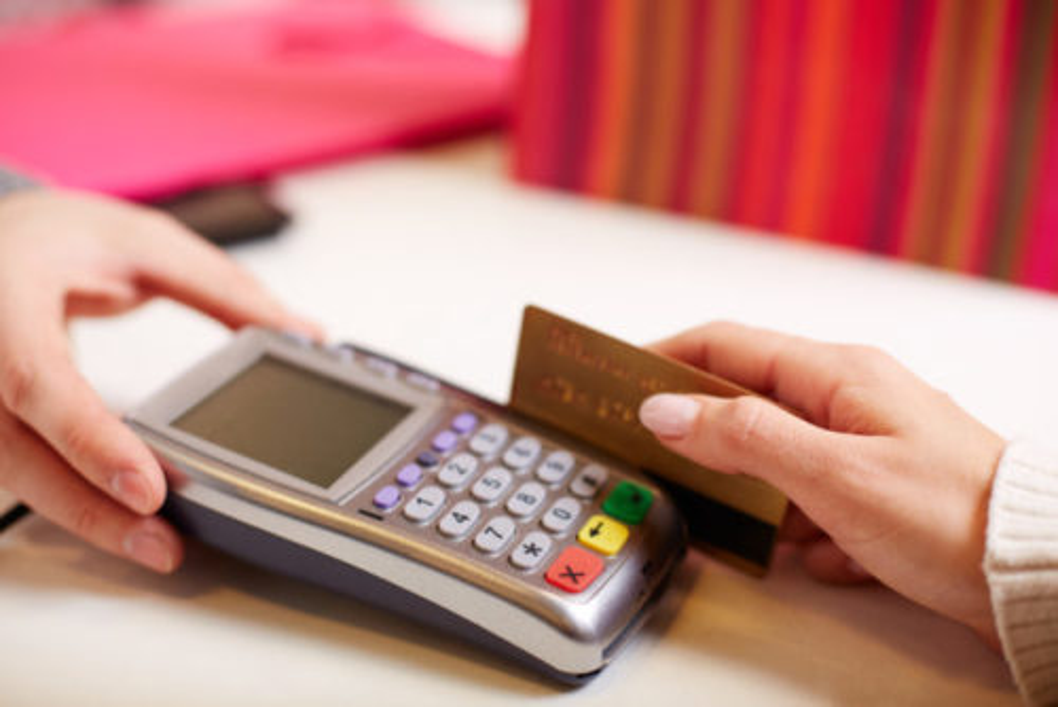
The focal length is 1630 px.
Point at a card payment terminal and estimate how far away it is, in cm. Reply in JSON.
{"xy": [411, 498], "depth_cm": 41.4}
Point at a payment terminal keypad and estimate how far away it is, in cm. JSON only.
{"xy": [515, 502], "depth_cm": 41.5}
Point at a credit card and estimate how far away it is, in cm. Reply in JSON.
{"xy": [610, 424], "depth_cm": 43.8}
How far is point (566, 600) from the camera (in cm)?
38.9
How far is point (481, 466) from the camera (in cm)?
42.7
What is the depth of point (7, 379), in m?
0.438
